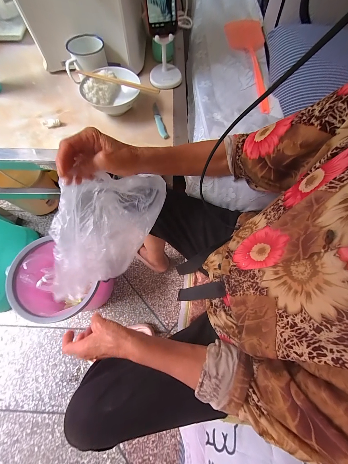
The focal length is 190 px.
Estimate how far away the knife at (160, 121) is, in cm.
52.7
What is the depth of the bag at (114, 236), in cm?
37.2
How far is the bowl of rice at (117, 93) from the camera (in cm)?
51.3
